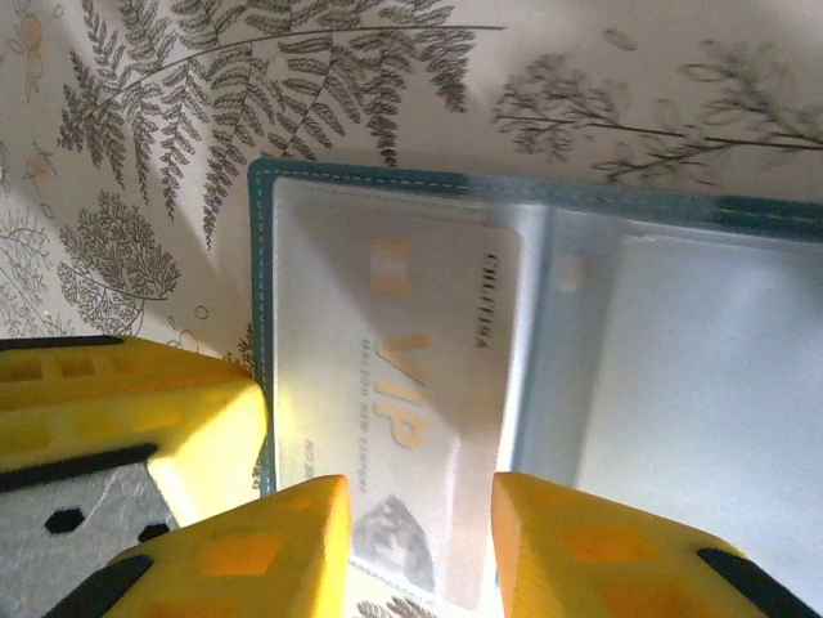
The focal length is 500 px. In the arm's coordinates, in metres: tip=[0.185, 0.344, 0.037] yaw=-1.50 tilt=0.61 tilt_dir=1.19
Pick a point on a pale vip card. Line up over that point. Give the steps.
Pale vip card: pixel (412, 401)
Spot straight below the gripper: (455, 468)
Error right in the picture ≈ -0.010 m
Error up in the picture ≈ 0.014 m
Picture right, in the arm's axes = (cos(yaw), sin(yaw)) = (cos(-1.50), sin(-1.50)) = (0.071, -0.997)
Picture up, in the arm's axes = (-sin(yaw), cos(yaw)) = (0.997, 0.071)
Move = error right × picture right + error up × picture up = -0.010 × (0.071, -0.997) + 0.014 × (0.997, 0.071) = (0.013, 0.011) m
Goal = tip + move = (0.185, 0.344) + (0.013, 0.011) = (0.198, 0.355) m
Length of the move = √(0.013² + 0.011²) = 0.017 m
Lined up before moving (within 0.02 m)? 0.017 < 0.02, so yes
